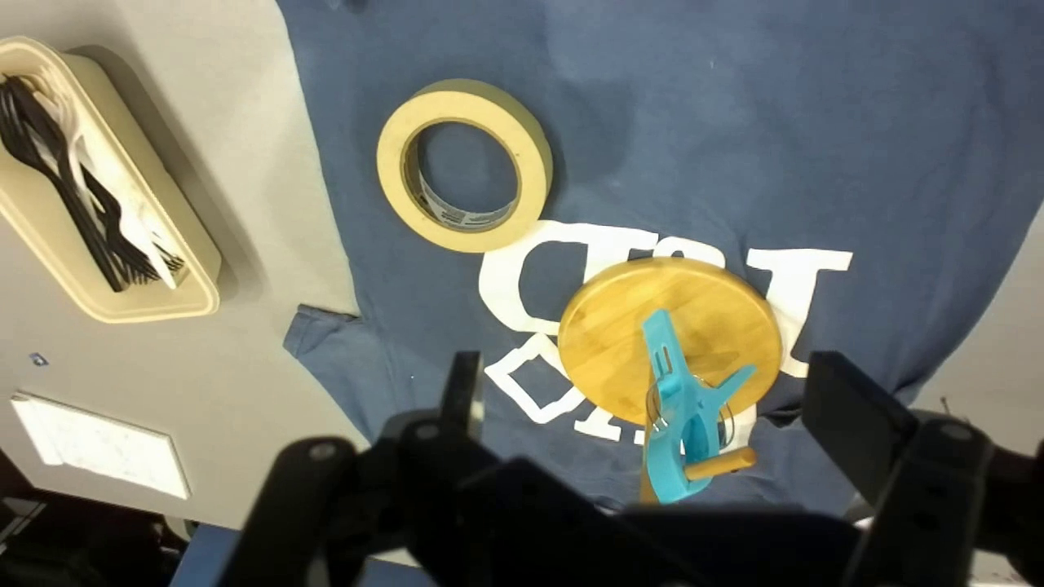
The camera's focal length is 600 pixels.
Quick one: is the tape roll at <454, 100> under 6.7 centimeters wide?
[A] No
[B] Yes
=> [A] No
What is the depth value of the tape roll at <454, 100>?
[A] 35 centimeters
[B] 51 centimeters
=> [A] 35 centimeters
